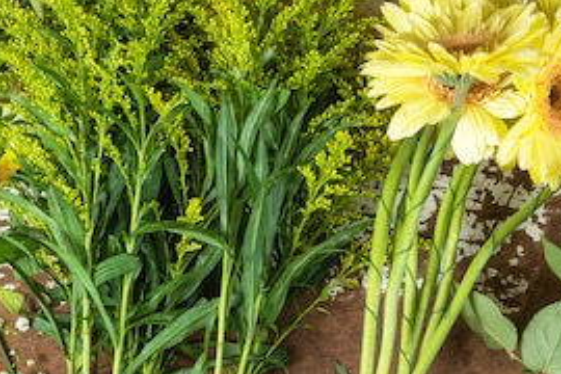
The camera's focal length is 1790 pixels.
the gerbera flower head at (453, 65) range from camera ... 107 cm
